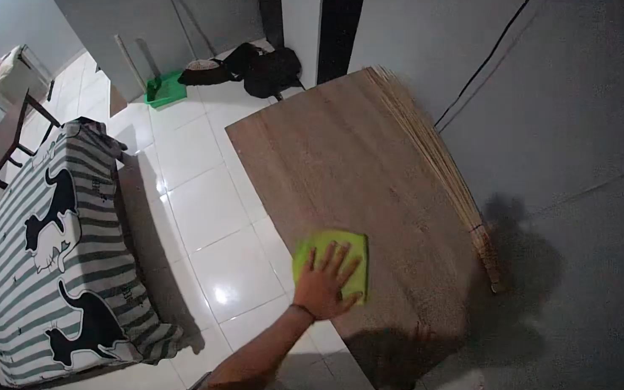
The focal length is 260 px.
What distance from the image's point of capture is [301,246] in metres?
0.559

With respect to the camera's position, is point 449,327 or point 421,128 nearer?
point 449,327

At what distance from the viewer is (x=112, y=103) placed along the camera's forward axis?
5.301 feet

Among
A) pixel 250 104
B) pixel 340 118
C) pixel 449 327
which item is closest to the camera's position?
pixel 449 327

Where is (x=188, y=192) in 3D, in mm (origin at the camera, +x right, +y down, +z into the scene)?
(-734, -17, 1417)

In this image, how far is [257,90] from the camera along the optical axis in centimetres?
162.6

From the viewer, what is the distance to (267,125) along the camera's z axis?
660 mm

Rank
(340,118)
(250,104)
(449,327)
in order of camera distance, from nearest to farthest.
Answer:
1. (449,327)
2. (340,118)
3. (250,104)

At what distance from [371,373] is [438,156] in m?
0.578

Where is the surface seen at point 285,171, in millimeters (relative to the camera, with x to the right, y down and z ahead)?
(-63, -55, 614)

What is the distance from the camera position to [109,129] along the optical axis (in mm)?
1537

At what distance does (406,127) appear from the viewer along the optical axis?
2.164ft

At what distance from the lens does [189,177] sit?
1466 millimetres

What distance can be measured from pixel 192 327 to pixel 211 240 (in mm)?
499

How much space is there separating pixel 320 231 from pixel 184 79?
176.8cm

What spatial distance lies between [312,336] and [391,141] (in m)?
1.034

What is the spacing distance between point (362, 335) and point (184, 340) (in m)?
1.055

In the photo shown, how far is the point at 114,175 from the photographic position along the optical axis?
1200mm

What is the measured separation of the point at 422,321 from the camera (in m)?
0.514

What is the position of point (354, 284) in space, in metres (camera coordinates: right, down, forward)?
(0.092, 0.196, 0.537)

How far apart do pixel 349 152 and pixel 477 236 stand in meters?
0.397

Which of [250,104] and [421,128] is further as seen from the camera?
[250,104]
